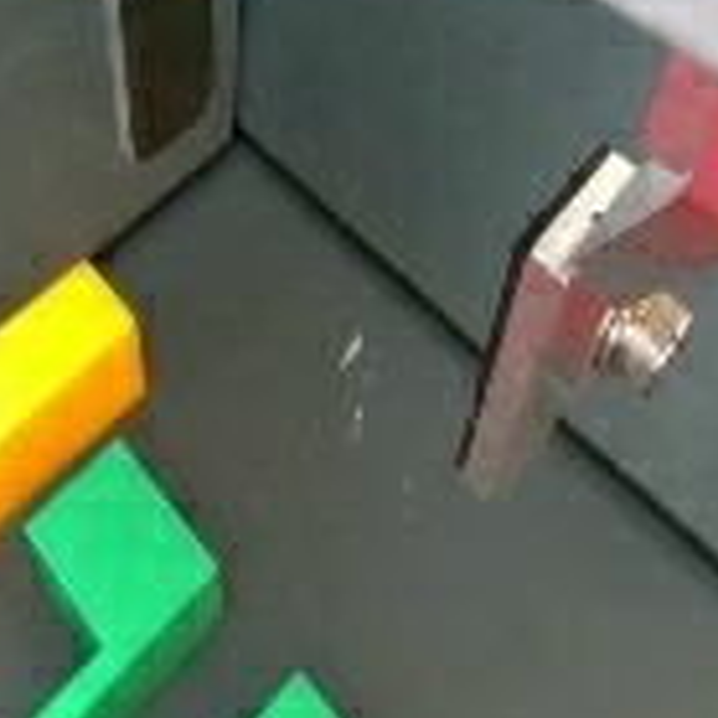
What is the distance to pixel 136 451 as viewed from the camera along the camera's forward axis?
34.4 centimetres

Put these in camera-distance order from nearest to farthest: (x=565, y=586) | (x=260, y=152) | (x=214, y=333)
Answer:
(x=565, y=586), (x=214, y=333), (x=260, y=152)

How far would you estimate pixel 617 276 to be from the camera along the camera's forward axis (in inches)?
4.32

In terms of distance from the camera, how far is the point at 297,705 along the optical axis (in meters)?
0.265

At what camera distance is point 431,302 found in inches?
15.76

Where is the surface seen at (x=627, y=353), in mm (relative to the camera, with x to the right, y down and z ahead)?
(38, 0, 120)

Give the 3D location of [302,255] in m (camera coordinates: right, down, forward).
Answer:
(-0.030, -0.039, 0.411)

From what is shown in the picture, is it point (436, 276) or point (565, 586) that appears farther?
point (436, 276)

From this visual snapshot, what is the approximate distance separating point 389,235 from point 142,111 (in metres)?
0.266

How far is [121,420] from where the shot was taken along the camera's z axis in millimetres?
351

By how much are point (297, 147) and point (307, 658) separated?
211mm

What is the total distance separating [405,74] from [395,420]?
0.122 metres

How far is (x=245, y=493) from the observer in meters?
0.339

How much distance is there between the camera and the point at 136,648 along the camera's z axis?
26.8cm

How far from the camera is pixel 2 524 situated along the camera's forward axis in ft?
1.049

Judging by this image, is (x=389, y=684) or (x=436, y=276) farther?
(x=436, y=276)

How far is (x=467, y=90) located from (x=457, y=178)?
0.096ft

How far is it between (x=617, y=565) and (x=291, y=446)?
13.9 centimetres

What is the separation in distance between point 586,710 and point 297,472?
5.25 inches

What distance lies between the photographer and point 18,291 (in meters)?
0.367

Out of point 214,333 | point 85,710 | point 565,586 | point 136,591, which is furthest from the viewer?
point 214,333

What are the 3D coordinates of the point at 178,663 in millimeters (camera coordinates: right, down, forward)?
(-68, 87, 296)

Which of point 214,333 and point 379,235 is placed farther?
point 379,235
